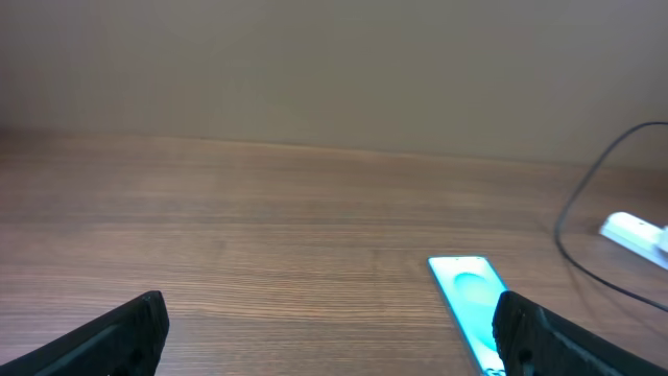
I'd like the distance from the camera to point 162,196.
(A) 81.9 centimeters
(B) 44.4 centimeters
(B)
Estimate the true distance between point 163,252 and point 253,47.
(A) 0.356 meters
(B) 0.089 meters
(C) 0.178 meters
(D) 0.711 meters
(A)
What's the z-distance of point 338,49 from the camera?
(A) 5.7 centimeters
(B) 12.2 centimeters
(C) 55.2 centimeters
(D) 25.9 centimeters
(C)
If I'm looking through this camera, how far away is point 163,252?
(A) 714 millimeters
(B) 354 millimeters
(B)
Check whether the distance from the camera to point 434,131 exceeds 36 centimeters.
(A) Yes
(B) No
(A)
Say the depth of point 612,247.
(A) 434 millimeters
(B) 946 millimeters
(A)
